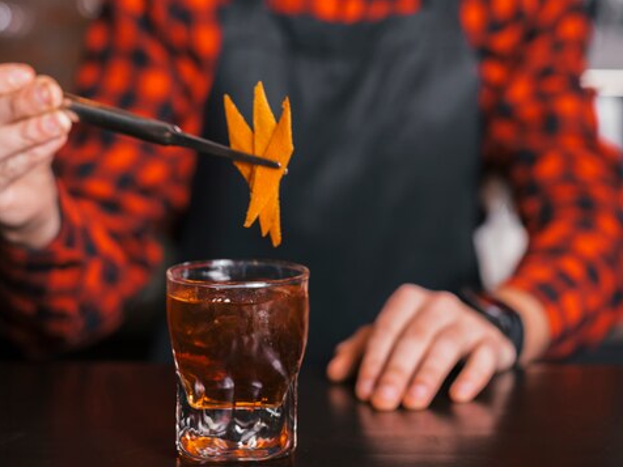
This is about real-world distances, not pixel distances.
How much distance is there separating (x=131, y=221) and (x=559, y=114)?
63 centimetres

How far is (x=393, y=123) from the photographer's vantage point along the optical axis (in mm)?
1610

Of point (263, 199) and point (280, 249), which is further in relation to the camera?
point (280, 249)

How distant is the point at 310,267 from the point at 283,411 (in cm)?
74

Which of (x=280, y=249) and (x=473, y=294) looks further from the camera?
(x=280, y=249)

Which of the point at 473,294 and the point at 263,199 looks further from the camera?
the point at 473,294

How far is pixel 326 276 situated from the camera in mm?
1572

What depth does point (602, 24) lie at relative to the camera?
8.90ft

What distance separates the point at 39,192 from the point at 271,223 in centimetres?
39

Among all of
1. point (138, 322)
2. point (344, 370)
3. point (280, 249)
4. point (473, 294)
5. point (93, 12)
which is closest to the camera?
point (344, 370)

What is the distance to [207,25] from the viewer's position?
158 cm

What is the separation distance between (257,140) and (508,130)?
84 cm

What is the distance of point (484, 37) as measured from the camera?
65.3 inches

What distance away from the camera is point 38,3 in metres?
3.07

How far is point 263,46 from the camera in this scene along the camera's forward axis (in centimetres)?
158

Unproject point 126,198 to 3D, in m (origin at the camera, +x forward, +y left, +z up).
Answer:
(1.53, 0.26, 0.05)

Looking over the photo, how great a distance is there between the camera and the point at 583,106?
5.36ft

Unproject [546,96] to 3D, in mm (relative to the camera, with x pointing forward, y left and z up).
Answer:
(1627, -339, 199)

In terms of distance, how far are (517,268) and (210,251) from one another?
0.43 meters

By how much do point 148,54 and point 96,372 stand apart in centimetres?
64

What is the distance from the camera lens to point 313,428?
2.90ft

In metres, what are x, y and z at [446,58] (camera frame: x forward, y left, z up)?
(1.63, -0.20, 0.25)

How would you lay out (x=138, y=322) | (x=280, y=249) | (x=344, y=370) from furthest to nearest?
(x=138, y=322) → (x=280, y=249) → (x=344, y=370)
